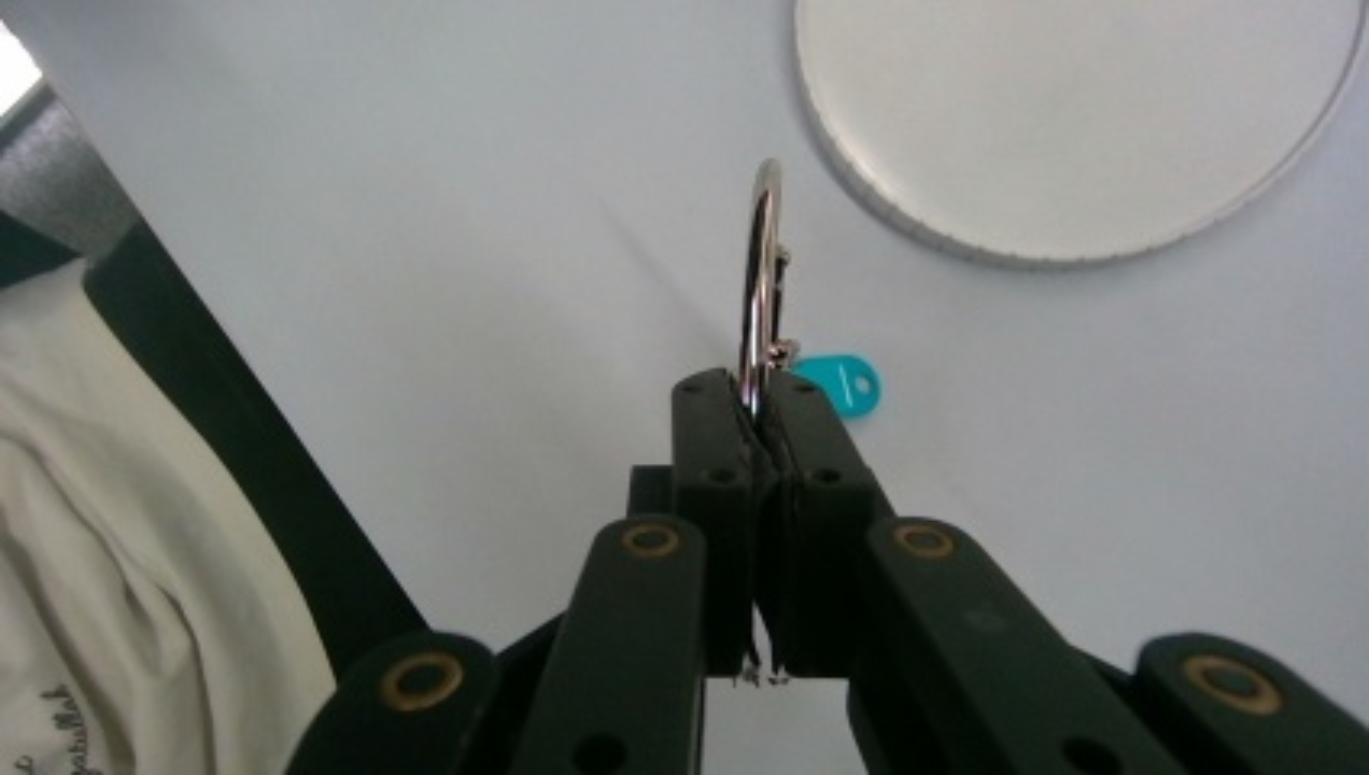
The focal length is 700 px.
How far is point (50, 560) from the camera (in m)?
0.33
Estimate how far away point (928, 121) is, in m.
0.23
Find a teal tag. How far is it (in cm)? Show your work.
Pixel: (844, 376)
Edges: (818, 356), (873, 406)
Size in pixels = √((873 - 818)² + (406 - 356)²) = 74 px
Real size ≈ 2.5 cm
Depth = focal length × real size / size in pixels = 700 × 2.5 / 74 = 23.6 cm
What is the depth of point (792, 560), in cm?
8.1
